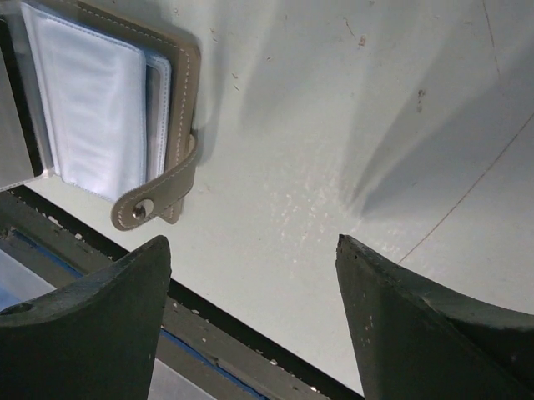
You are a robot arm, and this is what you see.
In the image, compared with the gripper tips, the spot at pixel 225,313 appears lower.
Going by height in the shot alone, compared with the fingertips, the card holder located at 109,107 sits higher.
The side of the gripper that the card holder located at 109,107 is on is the left.
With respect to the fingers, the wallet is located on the left.
